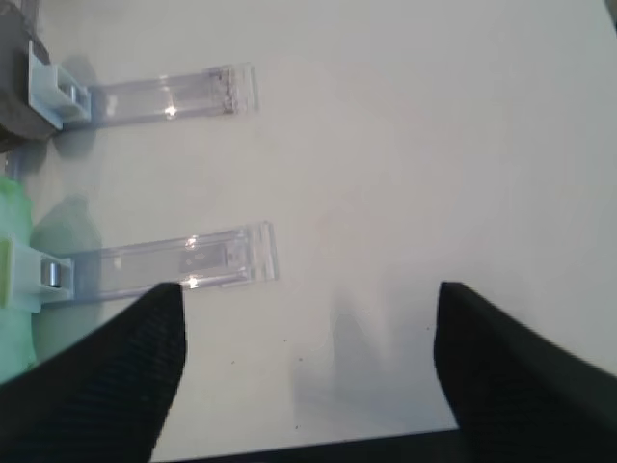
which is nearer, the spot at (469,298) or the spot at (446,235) spot at (469,298)
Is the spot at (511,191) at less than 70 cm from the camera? Yes.
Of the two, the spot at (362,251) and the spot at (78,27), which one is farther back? spot at (78,27)
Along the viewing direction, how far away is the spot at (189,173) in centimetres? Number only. 32
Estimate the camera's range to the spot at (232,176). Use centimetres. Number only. 32
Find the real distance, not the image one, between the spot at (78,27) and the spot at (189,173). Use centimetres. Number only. 16
